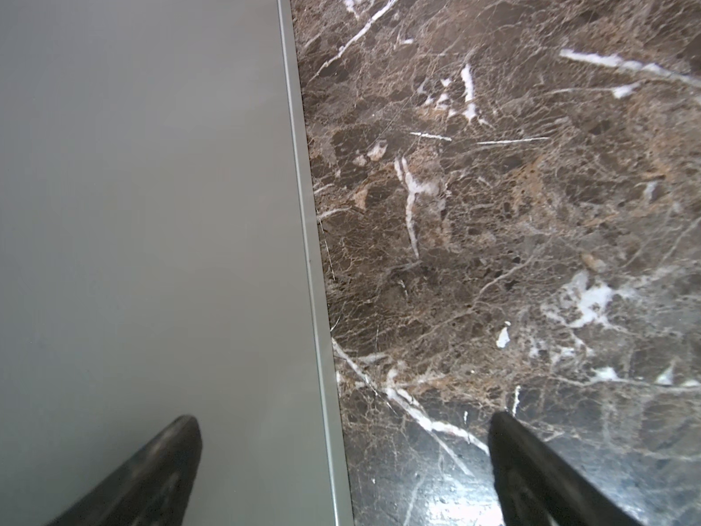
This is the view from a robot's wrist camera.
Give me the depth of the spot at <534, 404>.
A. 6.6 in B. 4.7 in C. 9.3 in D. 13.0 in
A. 6.6 in
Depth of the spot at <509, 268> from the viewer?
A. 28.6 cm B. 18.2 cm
B. 18.2 cm
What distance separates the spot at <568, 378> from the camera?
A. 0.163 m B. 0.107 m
A. 0.163 m
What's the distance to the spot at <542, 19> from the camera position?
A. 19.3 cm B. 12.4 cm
A. 19.3 cm
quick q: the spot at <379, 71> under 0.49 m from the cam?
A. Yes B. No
A. Yes
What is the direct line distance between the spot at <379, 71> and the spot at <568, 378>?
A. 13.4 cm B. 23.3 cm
B. 23.3 cm
